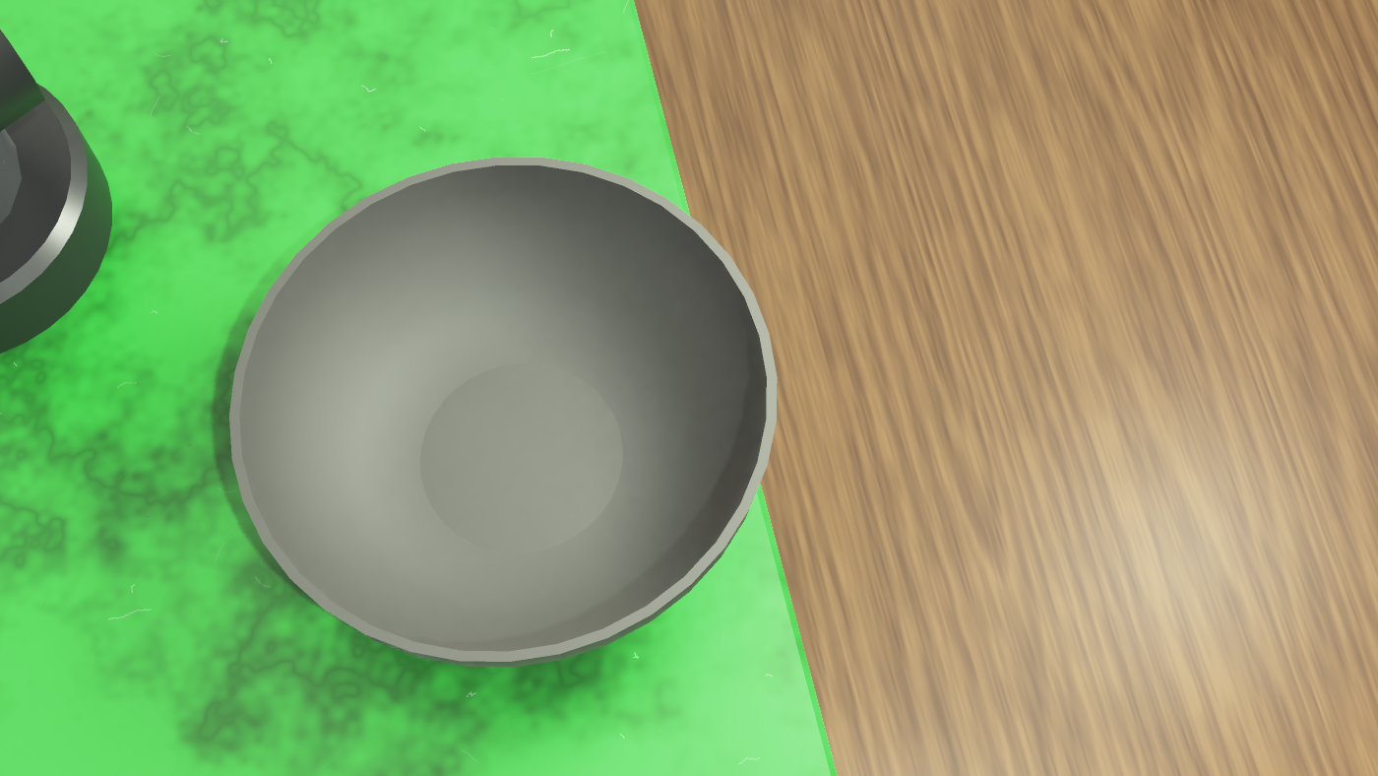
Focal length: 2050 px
Estimate the distance from the camera to the bowl at pixel <504, 411>. Roughly is fine.
Around 65 cm
Which object, the surface at <769, 318> or the surface at <556, 329>, has more distance to the camera?
The surface at <769, 318>
Compared with the surface at <665, 387>, is the surface at <1304, 765> closer to the camera? Reply YES or NO.
NO
The surface at <289, 758> to the bowl at pixel <504, 411>, how far? Roughly is fine.
Around 13 cm
Estimate the real-world distance between the surface at <556, 329> and the surface at <1304, 765>. Roughly is fine.
Around 99 cm
Not the pixel distance, the real one: how far is the surface at <524, 420> from the surface at <769, 318>? Roughly is fine.
Around 99 cm
